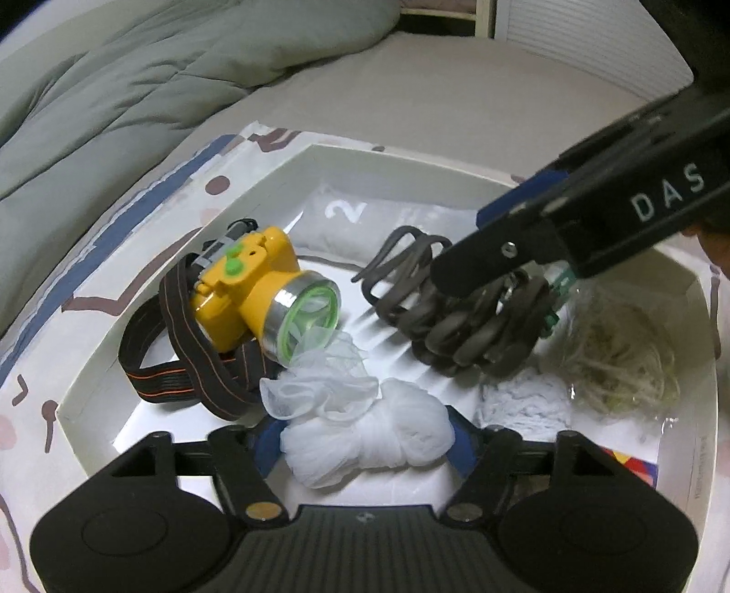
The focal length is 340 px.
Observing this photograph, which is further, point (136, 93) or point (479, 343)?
point (136, 93)

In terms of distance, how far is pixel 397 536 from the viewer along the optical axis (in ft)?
0.181

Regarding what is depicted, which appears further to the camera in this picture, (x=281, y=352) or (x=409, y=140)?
(x=409, y=140)

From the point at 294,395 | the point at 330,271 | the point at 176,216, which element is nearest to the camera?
the point at 294,395

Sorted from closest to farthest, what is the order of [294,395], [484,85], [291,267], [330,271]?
[294,395], [291,267], [330,271], [484,85]

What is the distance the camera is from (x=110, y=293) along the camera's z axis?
0.683 feet

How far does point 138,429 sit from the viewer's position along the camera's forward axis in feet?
0.551

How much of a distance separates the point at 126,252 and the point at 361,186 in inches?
8.15

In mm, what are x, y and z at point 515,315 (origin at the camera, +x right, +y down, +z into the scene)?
(66, -8, 141)

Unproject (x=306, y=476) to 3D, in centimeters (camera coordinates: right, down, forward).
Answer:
(-2.2, 5.4, 12.1)

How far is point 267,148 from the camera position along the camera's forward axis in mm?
302

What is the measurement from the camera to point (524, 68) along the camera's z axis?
22.51 inches

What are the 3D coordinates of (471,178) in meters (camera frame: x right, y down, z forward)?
(0.071, -0.105, 0.206)

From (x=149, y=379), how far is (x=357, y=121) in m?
0.391

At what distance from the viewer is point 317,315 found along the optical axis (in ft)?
0.562

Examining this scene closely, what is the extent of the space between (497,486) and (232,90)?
2.162ft

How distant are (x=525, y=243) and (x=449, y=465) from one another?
0.360 feet

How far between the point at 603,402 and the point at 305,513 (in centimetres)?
16.6

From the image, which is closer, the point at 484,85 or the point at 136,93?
the point at 136,93

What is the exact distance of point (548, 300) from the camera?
0.143 meters

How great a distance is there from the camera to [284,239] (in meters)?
0.186

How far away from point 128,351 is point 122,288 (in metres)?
0.093

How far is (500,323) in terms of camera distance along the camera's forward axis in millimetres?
142
